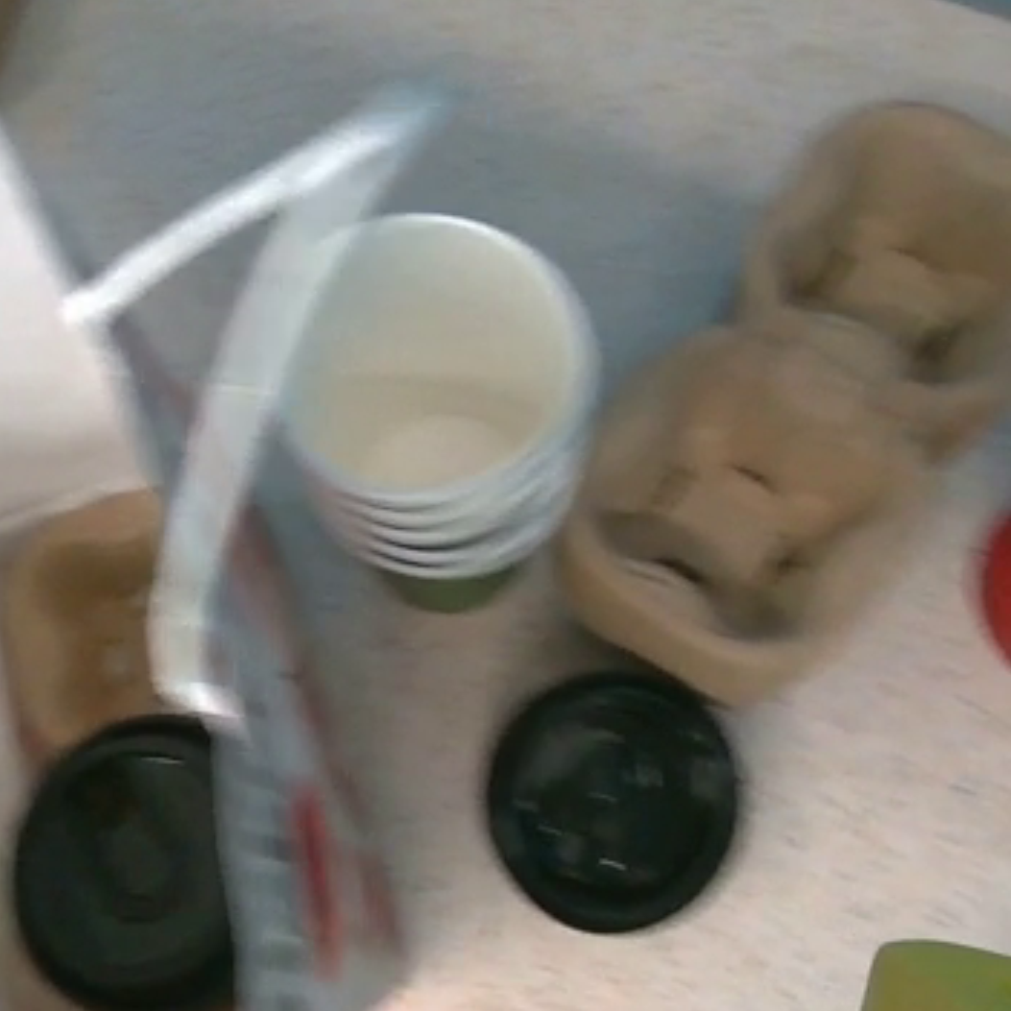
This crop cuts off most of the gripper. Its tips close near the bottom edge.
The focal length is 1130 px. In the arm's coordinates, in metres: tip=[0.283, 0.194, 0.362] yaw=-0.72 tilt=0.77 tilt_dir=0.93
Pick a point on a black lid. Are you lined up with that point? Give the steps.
Black lid: pixel (614, 782)
Spot straight below the gripper: (482, 949)
Error right in the image ≈ 0.049 m
Error up in the image ≈ 0.056 m
Image right, in the arm's axes = (cos(yaw), sin(yaw)) = (cos(-0.72), sin(-0.72)) = (0.752, -0.659)
Image up, in the arm's axes = (-sin(yaw), cos(yaw)) = (0.659, 0.752)
Move = error right × image right + error up × image up = 0.049 × (0.752, -0.659) + 0.056 × (0.659, 0.752) = (0.074, 0.010) m
New position = tip + move = (0.283, 0.194) + (0.074, 0.010) = (0.357, 0.204) m
Length of the move = √(0.074² + 0.010²) = 0.075 m
Lined up (within 0.02 m)? 0.075 ≥ 0.02, so no
